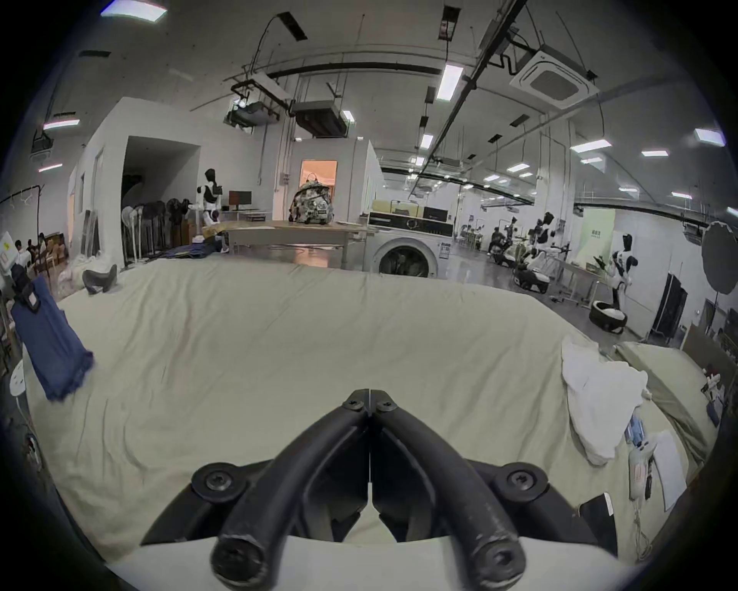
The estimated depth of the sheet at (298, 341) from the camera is 0.4 meters.
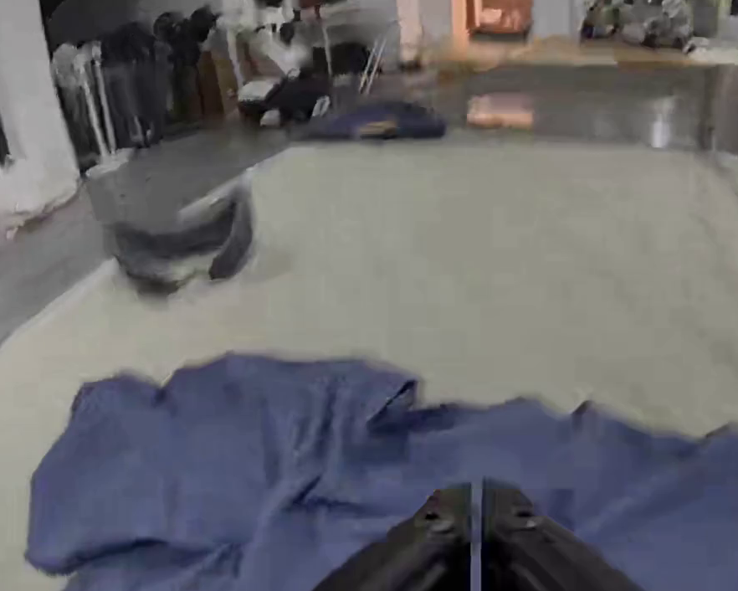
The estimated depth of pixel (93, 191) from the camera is 3.2 meters.
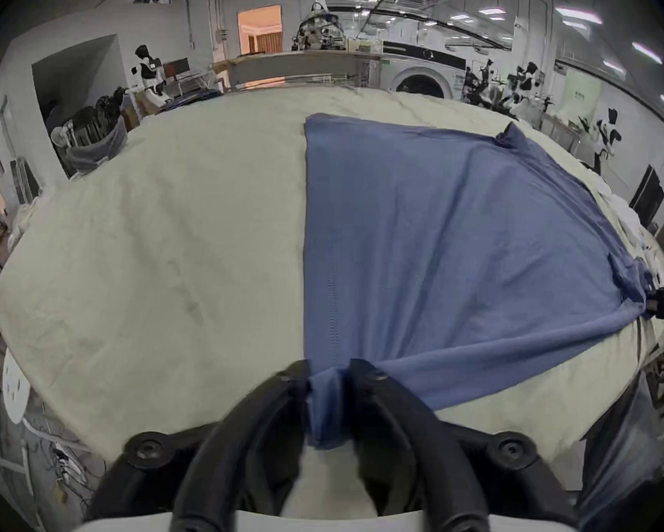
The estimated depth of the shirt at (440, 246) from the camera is 0.2 meters.
